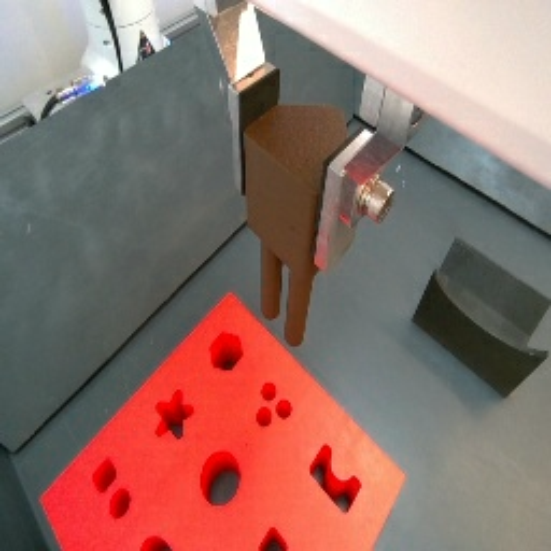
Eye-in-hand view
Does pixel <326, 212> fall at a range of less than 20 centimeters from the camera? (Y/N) Y
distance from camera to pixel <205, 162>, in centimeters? 46.7 centimeters
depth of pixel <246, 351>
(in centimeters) 35.8 centimeters
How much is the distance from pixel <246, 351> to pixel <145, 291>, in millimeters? 156 millimeters
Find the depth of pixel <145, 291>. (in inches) 16.8 inches
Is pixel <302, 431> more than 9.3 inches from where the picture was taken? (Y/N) Y
